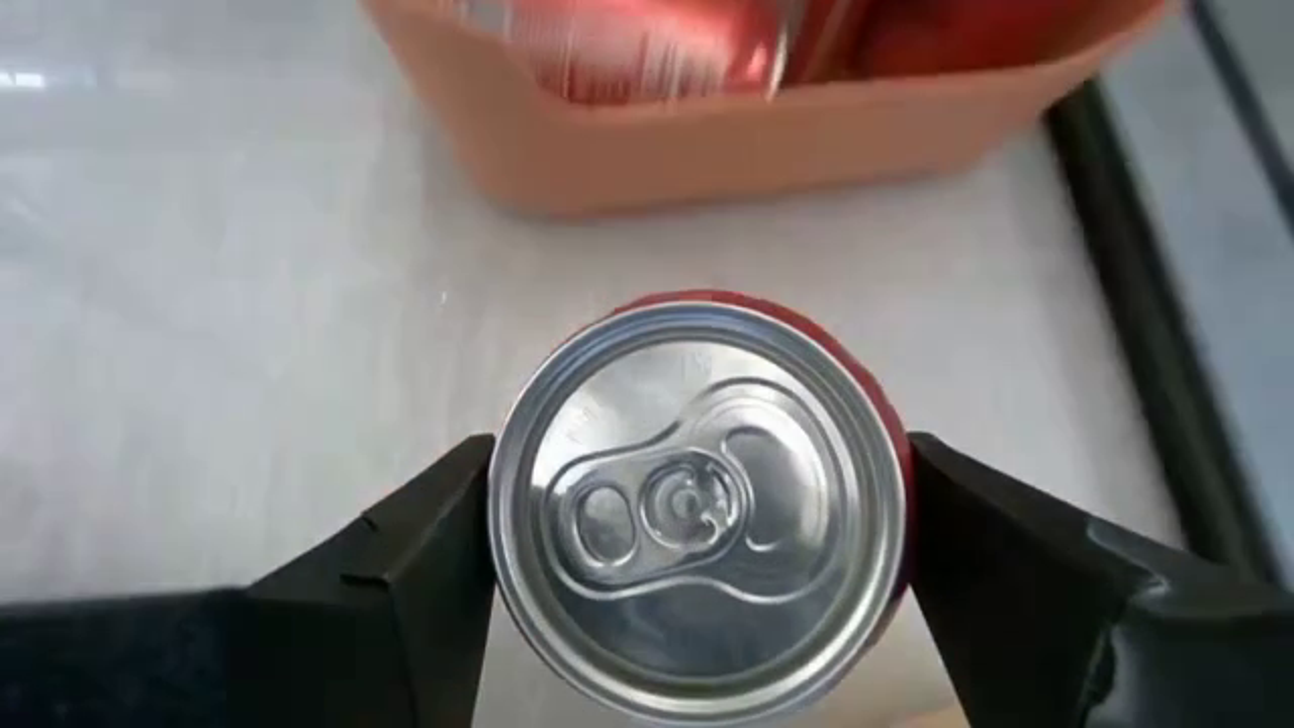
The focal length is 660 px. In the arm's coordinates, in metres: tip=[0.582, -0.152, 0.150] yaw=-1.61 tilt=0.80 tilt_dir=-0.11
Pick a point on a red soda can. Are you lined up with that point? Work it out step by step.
Red soda can: pixel (696, 514)
Where the gripper would land if it went straight down: (709, 473)
Offset right in the picture ≈ -0.005 m
Offset up in the picture ≈ -0.010 m
Picture right, in the arm's axes = (cos(yaw), sin(yaw)) = (cos(-1.61), sin(-1.61)) = (-0.039, -0.999)
Picture up, in the arm's axes = (-sin(yaw), cos(yaw)) = (0.999, -0.039)
Move = offset right · picture right + offset up · picture up = -0.005 · (-0.039, -0.999) + (-0.010) · (0.999, -0.039) = (-0.010, 0.005) m
Goal = tip + move = (0.582, -0.152) + (-0.010, 0.005) = (0.572, -0.147) m
Length of the move = √((-0.010)² + 0.005²) = 0.011 m
Lined up (within 0.02 m)? 0.011 < 0.02, so yes
